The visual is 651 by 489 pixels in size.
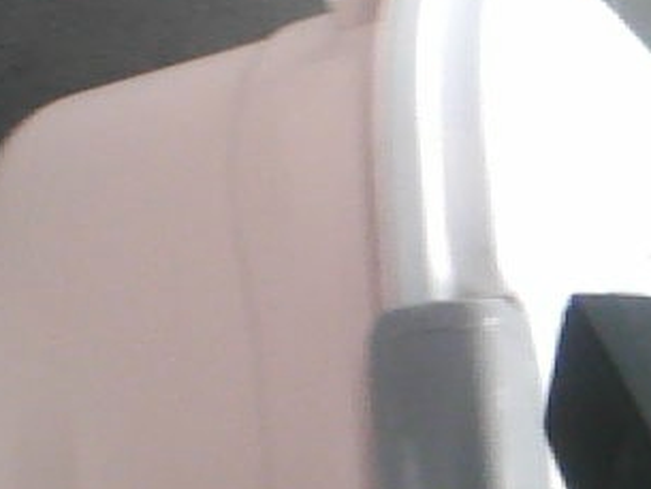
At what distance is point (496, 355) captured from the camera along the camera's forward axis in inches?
5.56

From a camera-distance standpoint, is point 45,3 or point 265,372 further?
point 45,3

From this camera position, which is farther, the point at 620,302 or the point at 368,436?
the point at 368,436

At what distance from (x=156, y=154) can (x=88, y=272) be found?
2.7cm

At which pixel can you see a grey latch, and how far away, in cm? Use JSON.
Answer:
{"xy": [453, 472], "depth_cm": 14.2}

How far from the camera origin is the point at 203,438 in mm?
168

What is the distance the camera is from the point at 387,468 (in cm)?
14.5

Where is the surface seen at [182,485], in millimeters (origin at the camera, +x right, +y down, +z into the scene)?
(-23, 38, 170)

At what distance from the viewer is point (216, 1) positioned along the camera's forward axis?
14.34 inches

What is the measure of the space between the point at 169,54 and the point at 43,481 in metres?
0.172

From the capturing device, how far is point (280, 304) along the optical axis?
0.160 meters

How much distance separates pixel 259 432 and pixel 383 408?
0.96 inches

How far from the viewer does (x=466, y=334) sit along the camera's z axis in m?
0.140

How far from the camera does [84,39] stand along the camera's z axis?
297mm

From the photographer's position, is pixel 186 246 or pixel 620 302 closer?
pixel 620 302

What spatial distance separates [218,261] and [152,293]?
1.8 cm

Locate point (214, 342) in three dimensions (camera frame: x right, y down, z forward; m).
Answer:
(-0.018, 0.016, 0.170)

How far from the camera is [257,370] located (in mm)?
163
